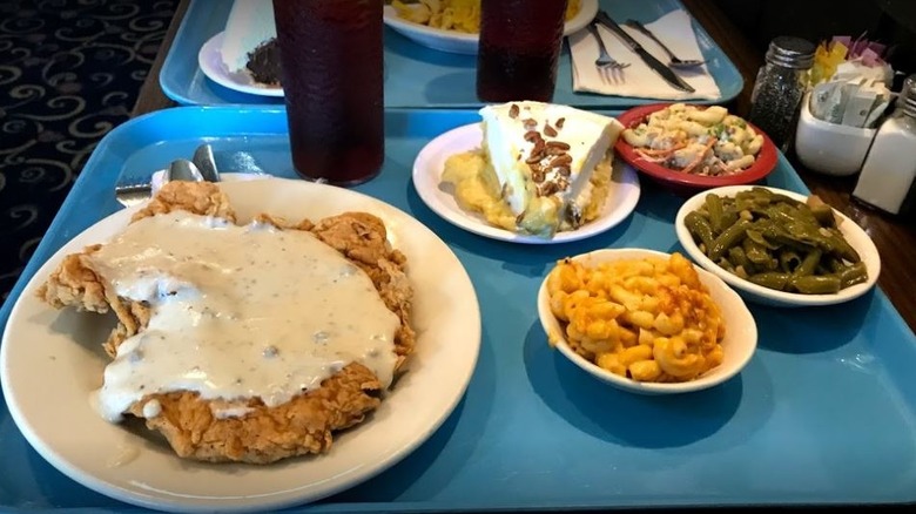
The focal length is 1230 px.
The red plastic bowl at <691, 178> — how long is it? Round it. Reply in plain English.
It's about 11 centimetres long.
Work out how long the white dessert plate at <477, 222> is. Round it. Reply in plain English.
I'd put the white dessert plate at <477, 222> at 16 centimetres.
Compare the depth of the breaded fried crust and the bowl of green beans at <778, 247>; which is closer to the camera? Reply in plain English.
The breaded fried crust is in front.
